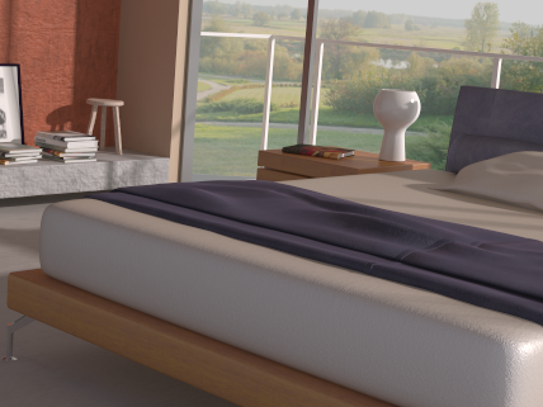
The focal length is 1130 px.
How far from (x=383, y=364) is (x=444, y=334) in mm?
190

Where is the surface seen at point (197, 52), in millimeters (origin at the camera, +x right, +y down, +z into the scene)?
(-477, -968, 7192)

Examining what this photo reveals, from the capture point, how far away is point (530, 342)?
2595 mm

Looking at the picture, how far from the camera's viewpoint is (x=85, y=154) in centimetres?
675

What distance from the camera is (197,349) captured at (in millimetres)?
3153

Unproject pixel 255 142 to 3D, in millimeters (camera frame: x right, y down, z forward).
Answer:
(-351, -1320, 24415)

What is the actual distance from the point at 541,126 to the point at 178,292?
2.37m

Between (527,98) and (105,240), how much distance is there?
2376 millimetres

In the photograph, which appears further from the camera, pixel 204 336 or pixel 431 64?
pixel 431 64

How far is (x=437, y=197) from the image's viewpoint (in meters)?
4.44

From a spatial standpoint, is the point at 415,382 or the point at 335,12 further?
the point at 335,12

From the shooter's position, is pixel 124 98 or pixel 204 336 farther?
pixel 124 98

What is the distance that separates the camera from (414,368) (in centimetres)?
270

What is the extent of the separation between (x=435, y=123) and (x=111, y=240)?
21.8 metres

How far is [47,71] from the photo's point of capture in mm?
7094

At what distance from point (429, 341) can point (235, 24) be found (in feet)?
71.1

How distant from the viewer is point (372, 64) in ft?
80.1

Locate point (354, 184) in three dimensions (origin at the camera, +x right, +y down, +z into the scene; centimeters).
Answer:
(34, -8, 461)

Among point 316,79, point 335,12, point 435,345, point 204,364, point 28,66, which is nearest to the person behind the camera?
point 435,345

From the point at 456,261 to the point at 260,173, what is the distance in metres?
2.52

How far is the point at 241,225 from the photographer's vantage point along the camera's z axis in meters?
3.50

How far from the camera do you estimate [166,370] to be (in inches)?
128

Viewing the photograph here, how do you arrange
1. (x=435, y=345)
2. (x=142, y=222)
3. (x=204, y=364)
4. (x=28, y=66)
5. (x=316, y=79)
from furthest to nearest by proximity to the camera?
(x=316, y=79) → (x=28, y=66) → (x=142, y=222) → (x=204, y=364) → (x=435, y=345)
